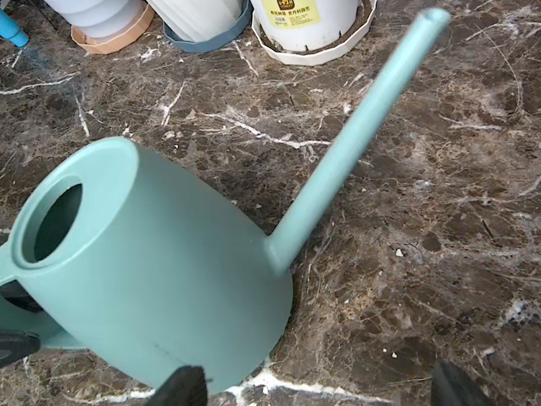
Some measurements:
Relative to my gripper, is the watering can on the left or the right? Left.
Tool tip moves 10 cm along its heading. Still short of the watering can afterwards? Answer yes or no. No.
